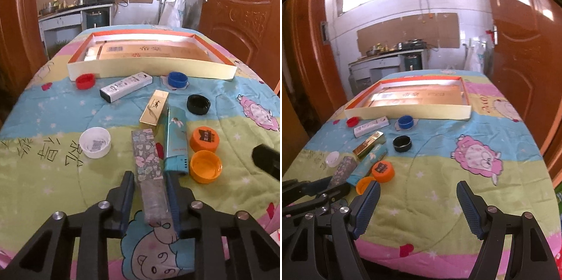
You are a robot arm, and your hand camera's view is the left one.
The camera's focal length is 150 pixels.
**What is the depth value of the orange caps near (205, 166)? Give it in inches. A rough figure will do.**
5 inches

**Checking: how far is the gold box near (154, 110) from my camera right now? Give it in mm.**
160 millimetres

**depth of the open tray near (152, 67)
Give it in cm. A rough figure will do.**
22 centimetres

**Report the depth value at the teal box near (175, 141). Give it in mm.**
142 millimetres

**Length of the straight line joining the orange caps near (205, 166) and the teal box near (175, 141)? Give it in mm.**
36 millimetres

